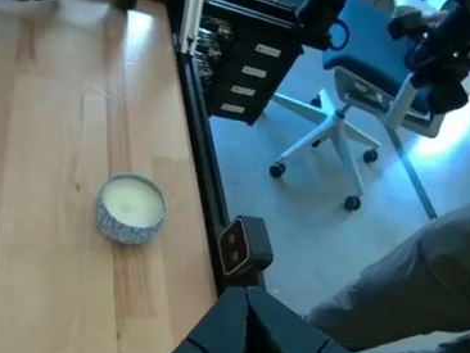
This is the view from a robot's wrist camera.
Could you tell me whether the blue-and-white patterned candle jar would fit into a gap 0.03 meters wide? Yes or no?
Answer: no
What's the camera depth reading for the blue-and-white patterned candle jar?
Answer: 0.363 meters
Depth of the label at pixel (263,49) from the viewer?
Answer: 0.689 meters
